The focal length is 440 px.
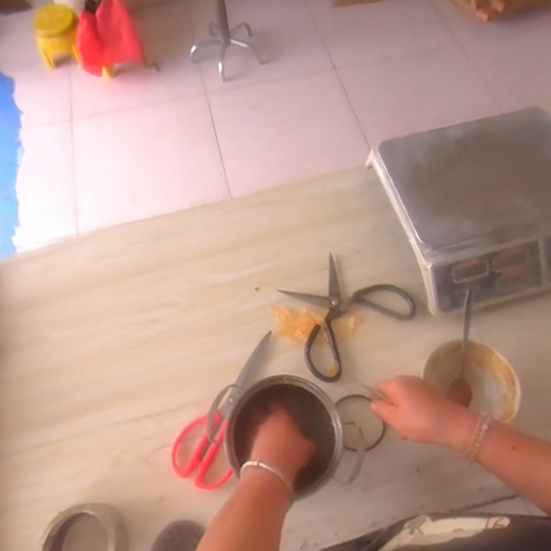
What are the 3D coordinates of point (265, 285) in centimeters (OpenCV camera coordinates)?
(-1.9, 1.9, 80.2)

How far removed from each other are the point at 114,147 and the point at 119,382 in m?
1.619

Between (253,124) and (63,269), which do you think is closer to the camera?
(63,269)

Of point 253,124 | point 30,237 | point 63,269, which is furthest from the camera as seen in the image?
point 253,124

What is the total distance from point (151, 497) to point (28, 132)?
210.7 cm

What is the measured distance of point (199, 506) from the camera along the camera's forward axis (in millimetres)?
646

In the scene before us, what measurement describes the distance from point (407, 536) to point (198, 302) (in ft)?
1.611

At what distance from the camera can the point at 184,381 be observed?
0.732m

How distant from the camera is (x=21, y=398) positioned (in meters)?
0.706

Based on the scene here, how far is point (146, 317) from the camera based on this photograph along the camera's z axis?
773 mm

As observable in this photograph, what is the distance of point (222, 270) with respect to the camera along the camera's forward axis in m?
0.805

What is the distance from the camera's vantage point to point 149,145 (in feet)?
6.697

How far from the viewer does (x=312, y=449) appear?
616 millimetres

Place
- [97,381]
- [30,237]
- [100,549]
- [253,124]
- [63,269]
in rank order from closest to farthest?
[100,549], [97,381], [63,269], [30,237], [253,124]

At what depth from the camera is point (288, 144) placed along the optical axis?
7.001 feet

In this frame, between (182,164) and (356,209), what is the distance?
1.275 m

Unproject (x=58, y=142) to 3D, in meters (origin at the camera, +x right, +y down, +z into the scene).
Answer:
(-1.048, -0.643, 2.124)

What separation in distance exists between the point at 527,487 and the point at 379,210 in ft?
1.790

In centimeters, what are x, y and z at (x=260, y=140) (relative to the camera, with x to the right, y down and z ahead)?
(-6.8, -62.7, 204.8)

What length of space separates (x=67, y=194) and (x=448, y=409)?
6.019 feet

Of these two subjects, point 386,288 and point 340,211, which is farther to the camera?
point 340,211

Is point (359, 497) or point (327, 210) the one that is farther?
point (327, 210)

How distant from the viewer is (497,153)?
74.1 cm
